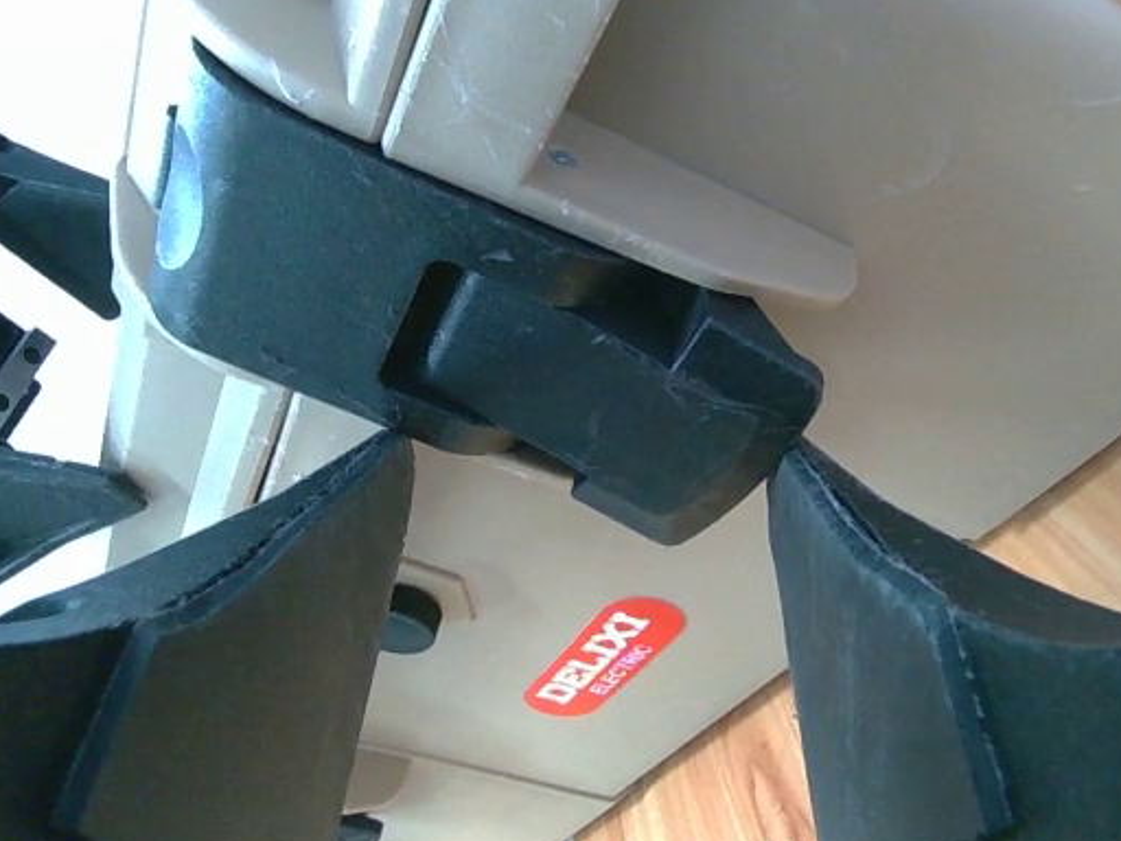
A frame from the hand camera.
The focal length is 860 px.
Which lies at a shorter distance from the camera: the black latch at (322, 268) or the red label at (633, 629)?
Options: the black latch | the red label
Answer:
the black latch
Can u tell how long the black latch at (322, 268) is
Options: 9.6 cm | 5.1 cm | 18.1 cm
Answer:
9.6 cm
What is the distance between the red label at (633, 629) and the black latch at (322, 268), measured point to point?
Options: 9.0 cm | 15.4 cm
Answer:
15.4 cm
